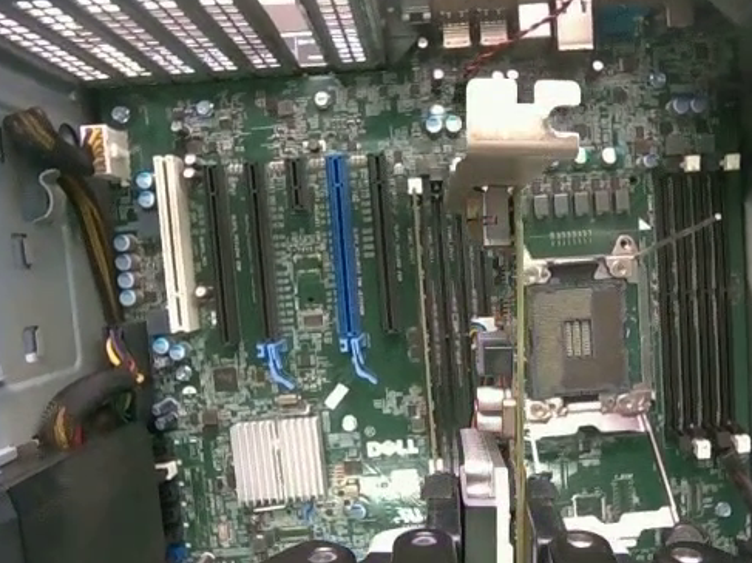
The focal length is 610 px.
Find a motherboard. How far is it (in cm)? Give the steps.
Pixel: (329, 315)
Endpoints: (150, 331), (742, 280)
Size in pixels = √((742 - 150)² + (331 - 280)²) = 594 px
Physical size ≈ 30.5 cm
Distance from the camera = focal length × physical size / size in pixels = 610 × 30.5 / 594 = 31.3 cm
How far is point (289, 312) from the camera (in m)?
0.31
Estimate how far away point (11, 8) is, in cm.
20.9
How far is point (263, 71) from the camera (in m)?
0.29
